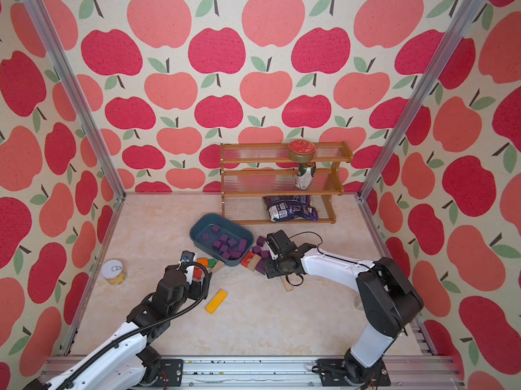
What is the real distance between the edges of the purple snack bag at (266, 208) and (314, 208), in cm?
20.5
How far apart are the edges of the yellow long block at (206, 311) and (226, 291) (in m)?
0.095
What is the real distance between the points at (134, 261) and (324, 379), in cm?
76.6
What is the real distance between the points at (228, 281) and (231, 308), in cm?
10.3
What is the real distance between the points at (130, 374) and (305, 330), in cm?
54.1
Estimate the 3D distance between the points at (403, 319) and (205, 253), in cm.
68.0
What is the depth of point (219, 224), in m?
1.085
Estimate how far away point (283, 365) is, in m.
0.786
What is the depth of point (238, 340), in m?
0.820
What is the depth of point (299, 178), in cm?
99.2
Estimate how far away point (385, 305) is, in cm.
47.3
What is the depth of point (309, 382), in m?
0.748
